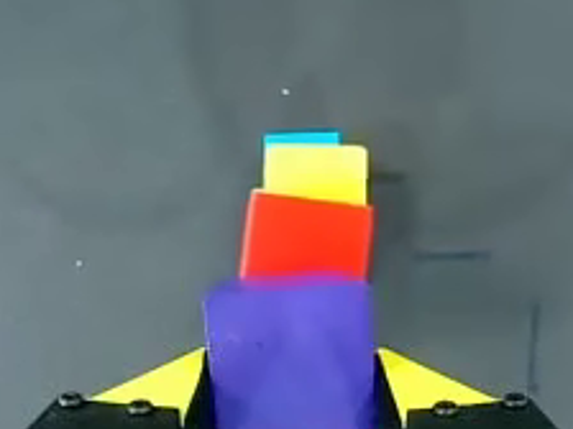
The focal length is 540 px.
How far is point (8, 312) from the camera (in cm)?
24.1
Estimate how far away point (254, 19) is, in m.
0.256
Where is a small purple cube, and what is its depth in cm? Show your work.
Position in the image: (287, 343)
Edge pixels: (210, 366), (376, 353)
Size in the image = sqrt((376 - 210)^2 + (366 - 353)^2) = 167 px
Physical size ≈ 3.3 cm
Depth = focal length * physical size / size in the image = 540 * 3.3 / 167 = 10.7 cm
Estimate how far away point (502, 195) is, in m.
0.245
